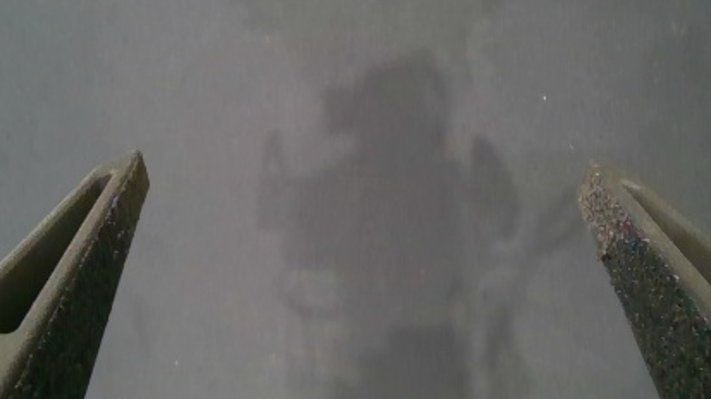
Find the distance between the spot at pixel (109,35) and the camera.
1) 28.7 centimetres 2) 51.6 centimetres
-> 1
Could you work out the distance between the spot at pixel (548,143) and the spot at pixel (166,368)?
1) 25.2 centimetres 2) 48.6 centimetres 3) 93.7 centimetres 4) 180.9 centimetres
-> 1
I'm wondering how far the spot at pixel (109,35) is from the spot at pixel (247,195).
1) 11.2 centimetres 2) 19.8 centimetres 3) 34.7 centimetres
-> 1
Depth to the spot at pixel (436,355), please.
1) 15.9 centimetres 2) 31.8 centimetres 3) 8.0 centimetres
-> 2
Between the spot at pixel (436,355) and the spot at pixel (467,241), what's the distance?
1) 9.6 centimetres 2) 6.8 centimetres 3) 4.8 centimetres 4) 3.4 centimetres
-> 2
